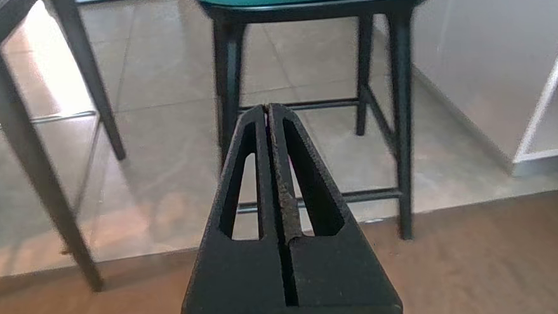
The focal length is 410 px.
depth to the point at x=96, y=201:
97.7 cm
the point at x=417, y=255 camera distance:
87.0 cm
the point at x=491, y=110 depth estimate:
95.8 cm
the point at x=437, y=262–the point at x=498, y=286 distance:
10.8 cm
camera-to-point at x=437, y=262 distance:
85.8 cm
the point at x=518, y=216 range from camera:
94.6 cm
